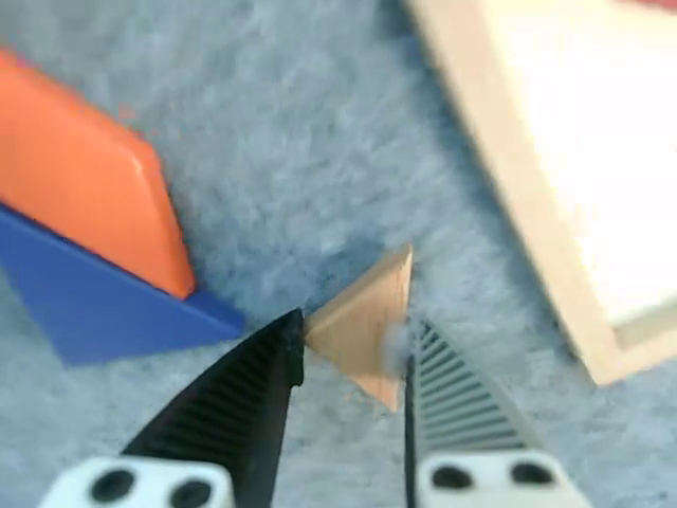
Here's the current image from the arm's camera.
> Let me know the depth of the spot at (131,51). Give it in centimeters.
I'd estimate 9.2 centimeters.
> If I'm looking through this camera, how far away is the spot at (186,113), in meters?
Close to 0.098 meters.
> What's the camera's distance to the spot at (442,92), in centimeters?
I'd say 9.6 centimeters.
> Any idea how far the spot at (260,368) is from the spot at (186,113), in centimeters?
5.6 centimeters
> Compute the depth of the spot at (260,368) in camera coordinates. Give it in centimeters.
Its depth is about 10.3 centimeters.
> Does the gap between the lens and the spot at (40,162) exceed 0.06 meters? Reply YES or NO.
YES
